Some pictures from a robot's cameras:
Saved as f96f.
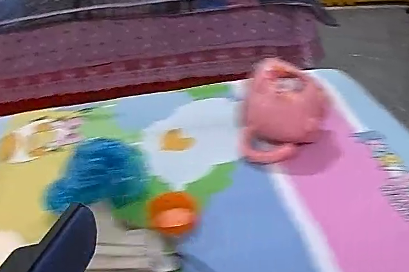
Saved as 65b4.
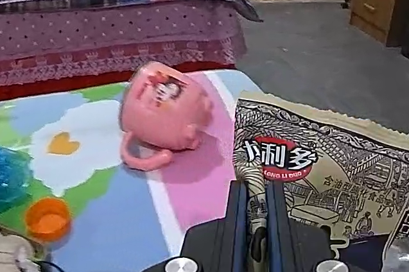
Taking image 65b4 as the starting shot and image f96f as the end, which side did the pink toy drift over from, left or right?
left
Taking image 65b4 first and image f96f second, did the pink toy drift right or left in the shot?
right
